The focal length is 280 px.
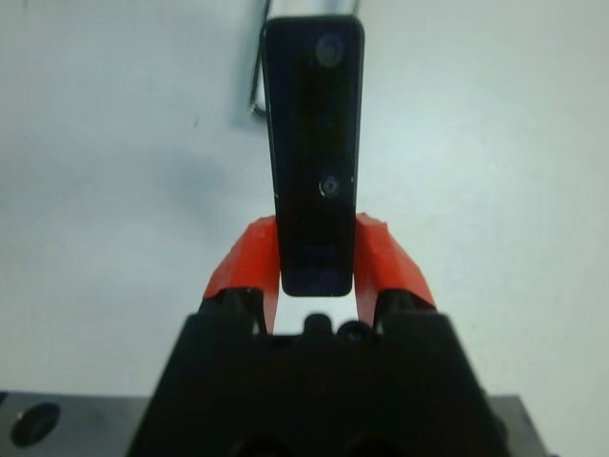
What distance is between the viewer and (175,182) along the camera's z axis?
0.570 ft

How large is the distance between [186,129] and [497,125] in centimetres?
20.4

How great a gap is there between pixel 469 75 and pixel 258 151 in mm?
148

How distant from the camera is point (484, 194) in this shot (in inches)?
7.86

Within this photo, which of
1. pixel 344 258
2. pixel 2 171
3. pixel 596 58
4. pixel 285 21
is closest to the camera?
pixel 285 21

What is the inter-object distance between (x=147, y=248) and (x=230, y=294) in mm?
131

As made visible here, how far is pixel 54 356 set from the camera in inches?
6.91

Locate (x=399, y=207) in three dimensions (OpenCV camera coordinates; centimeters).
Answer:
(5.9, -2.7, 19.4)

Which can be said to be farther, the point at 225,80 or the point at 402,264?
the point at 225,80

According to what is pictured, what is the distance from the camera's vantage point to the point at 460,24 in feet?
0.590

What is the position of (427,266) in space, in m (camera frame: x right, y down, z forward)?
(0.081, 0.014, 0.203)

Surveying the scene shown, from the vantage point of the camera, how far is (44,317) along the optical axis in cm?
17.2

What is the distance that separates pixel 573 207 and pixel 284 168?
22.9 cm

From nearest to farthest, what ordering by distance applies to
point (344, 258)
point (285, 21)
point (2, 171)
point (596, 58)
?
1. point (285, 21)
2. point (344, 258)
3. point (2, 171)
4. point (596, 58)

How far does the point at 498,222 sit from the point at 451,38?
127mm

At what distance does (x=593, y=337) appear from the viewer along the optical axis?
22.5 cm

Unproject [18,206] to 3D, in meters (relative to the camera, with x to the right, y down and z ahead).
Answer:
(-0.172, -0.024, 0.161)

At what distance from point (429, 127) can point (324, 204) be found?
5.04 inches

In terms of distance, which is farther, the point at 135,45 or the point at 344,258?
the point at 135,45

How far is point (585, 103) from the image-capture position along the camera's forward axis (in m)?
0.196

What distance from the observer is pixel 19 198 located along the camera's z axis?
161 millimetres

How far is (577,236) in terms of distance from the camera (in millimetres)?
211

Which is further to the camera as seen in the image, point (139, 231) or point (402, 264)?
point (139, 231)
